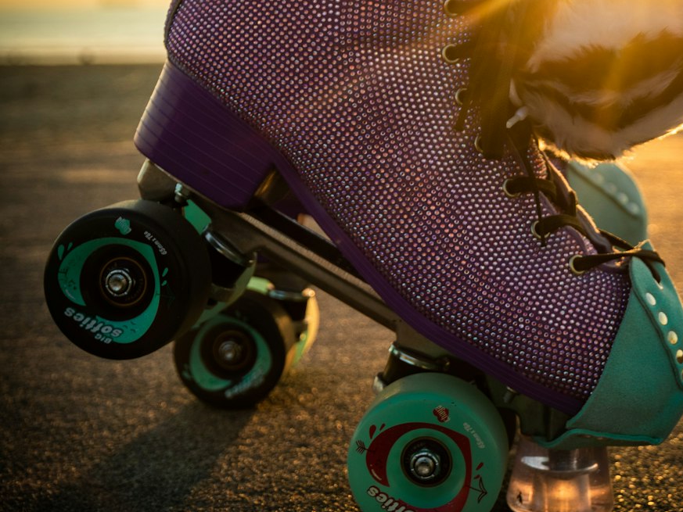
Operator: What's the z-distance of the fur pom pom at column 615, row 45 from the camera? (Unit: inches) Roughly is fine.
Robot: It's 16 inches away.
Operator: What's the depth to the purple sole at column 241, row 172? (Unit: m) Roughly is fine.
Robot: Roughly 0.45 meters.
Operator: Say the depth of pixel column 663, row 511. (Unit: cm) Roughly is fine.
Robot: Approximately 44 centimeters.
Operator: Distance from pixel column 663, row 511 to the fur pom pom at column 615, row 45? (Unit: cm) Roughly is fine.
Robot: It comes to 19 centimeters.
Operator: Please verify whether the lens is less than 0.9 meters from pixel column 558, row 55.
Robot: yep
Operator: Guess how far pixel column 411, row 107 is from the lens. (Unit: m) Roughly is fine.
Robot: About 0.43 meters from the camera.
